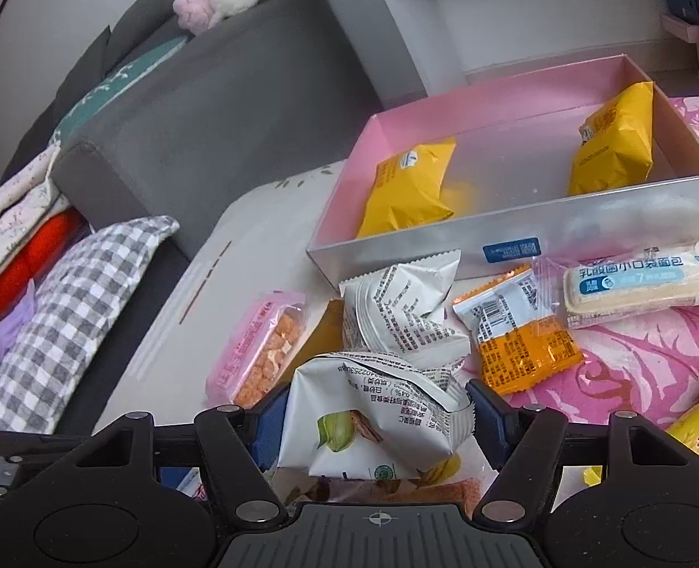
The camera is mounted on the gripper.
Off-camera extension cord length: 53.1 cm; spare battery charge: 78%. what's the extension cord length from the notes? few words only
53.1 cm
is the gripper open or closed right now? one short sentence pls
The gripper is open, with its fingers spread apart on either side of a white packet.
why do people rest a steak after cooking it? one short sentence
Resting helps the meat hold on to its juices when it's cut.
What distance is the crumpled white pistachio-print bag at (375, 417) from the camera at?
121mm
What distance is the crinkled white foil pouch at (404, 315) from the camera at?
187mm
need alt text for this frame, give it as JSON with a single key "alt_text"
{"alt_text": "Black robot gripper around a white snack packet on a table, with other packets nearby, a pink-lined box behind and a grey sofa to the left"}
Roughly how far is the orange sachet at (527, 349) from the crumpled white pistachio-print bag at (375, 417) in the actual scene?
95mm
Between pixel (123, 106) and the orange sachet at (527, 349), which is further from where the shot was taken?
pixel (123, 106)
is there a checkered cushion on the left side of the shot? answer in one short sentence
Yes, there's a grey and white checkered cushion on the left.
